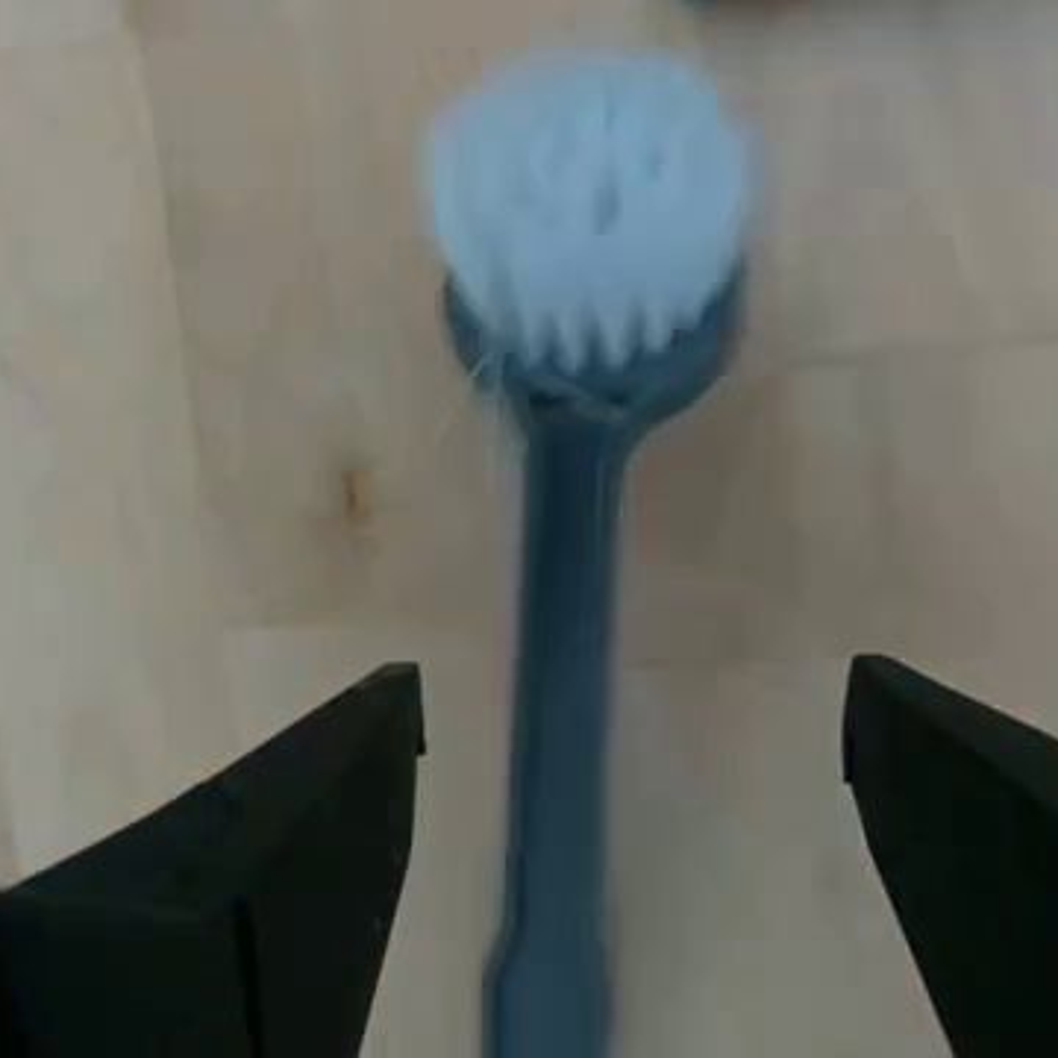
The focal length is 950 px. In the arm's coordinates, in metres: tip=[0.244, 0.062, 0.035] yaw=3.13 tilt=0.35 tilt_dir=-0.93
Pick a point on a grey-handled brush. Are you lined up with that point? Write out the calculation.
Grey-handled brush: pixel (565, 504)
Where the gripper would land: (657, 631)
Gap right in the image ~ -0.012 m
Gap up in the image ~ 0.021 m
Image right, in the arm's axes = (cos(yaw), sin(yaw)) = (cos(3.13), sin(3.13)) = (-1.000, 0.012)
Image up, in the arm's axes = (-sin(yaw), cos(yaw)) = (-0.012, -1.000)
Move = gap right * image right + gap up * image up = -0.012 * (-1.000, 0.012) + 0.021 * (-0.012, -1.000) = (0.012, -0.021) m
Goal = tip + move = (0.244, 0.062) + (0.012, -0.021) = (0.256, 0.041) m
Length of the move = sqrt(0.012**2 + (-0.021)**2) = 0.024 m
Lined up (within 0.02 m)? 0.024 >= 0.02, so no
